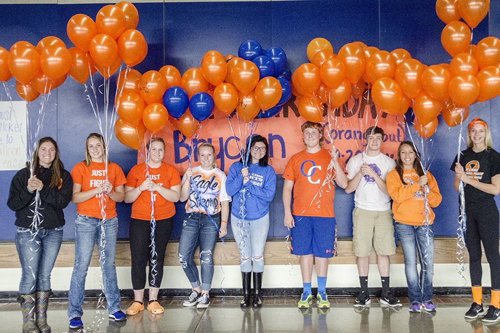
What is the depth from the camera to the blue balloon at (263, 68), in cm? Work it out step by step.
Opposite edges: (260, 55), (269, 76)
Actual size parallel to the image plane ≈ 17.7 cm
Size in the image = √((269 − 260)² + (76 − 55)²) = 23 px
Focal length ≈ 390 px
Distance from the camera = focal length × actual size ÷ size in the image = 390 × 17.7 ÷ 23 = 300.1 cm
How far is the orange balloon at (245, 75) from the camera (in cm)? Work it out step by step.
Opposite edges: (245, 60), (245, 94)
Actual size parallel to the image plane ≈ 25.4 cm
Size in the image = 94 − 60 = 34 px
Distance from the camera = focal length × actual size ÷ size in the image = 390 × 25.4 ÷ 34 = 291.4 cm
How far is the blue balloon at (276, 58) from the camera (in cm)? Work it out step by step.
Opposite edges: (270, 47), (282, 72)
Actual size parallel to the image plane ≈ 22.7 cm
Size in the image = √((282 − 270)² + (72 − 47)²) = 28 px
Distance from the camera = focal length × actual size ÷ size in the image = 390 × 22.7 ÷ 28 = 316.2 cm
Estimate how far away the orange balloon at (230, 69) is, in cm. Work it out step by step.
Opposite edges: (237, 56), (226, 82)
Actual size parallel to the image plane ≈ 21.6 cm
Size in the image = √((237 − 226)² + (82 − 56)²) = 28 px
Distance from the camera = focal length × actual size ÷ size in the image = 390 × 21.6 ÷ 28 = 300.9 cm
